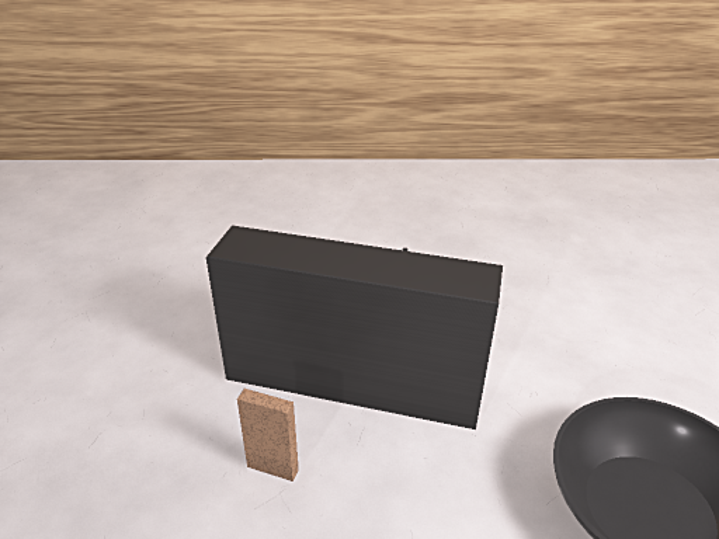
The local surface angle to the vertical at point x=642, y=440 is 45 deg.
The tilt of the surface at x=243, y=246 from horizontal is 0 deg.
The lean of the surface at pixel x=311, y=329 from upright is 0 deg.
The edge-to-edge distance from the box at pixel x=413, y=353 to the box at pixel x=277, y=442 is 6.4 cm.
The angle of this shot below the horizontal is 36 deg.
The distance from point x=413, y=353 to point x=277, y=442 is 11.1 cm.
